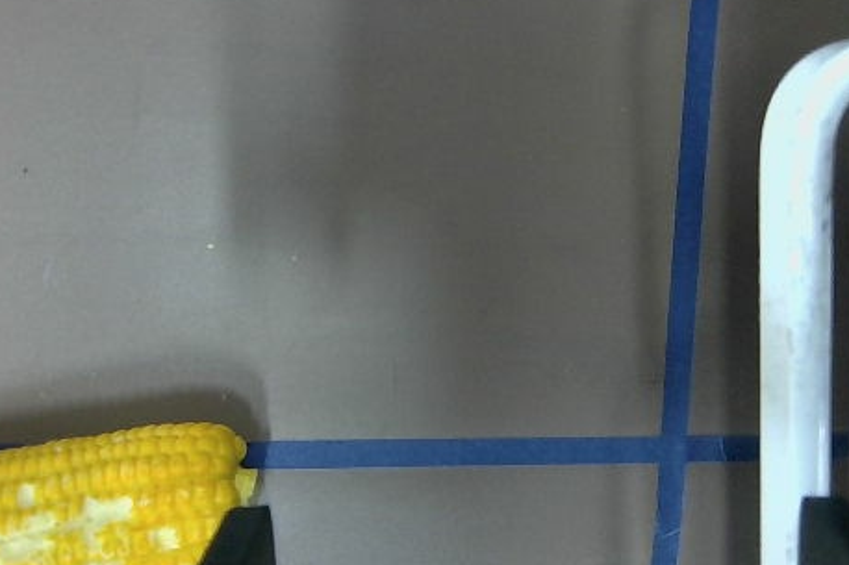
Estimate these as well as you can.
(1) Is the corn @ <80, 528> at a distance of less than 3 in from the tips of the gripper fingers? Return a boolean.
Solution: false
